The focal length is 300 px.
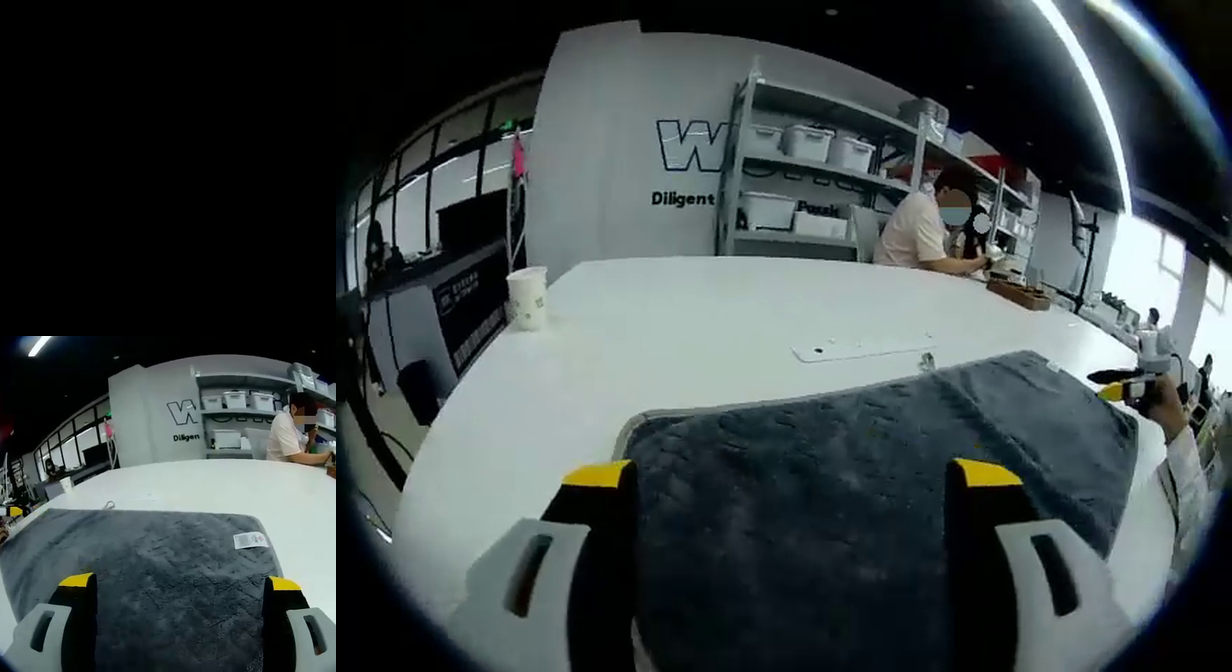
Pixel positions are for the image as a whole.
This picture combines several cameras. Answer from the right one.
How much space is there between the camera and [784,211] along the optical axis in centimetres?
216.1

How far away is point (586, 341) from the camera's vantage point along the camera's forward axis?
32.6 cm

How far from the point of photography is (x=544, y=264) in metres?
1.700

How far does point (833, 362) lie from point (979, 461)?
0.684 ft

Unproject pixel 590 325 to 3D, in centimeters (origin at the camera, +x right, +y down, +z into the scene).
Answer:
(-29.7, -1.5, 36.7)

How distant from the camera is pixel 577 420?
206 mm

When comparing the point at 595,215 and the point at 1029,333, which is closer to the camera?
the point at 1029,333

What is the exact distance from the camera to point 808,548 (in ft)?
0.460

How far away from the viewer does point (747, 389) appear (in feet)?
0.956

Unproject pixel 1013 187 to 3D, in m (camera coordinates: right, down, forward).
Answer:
(3.590, -2.373, 3.248)

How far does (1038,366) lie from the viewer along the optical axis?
1.382 ft

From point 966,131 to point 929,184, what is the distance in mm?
3051

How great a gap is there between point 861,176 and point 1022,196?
302.2cm

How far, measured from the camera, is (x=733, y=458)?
0.650 feet

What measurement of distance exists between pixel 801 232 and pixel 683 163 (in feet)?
3.775

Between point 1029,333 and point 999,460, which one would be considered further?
point 1029,333

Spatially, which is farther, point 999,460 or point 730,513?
point 999,460
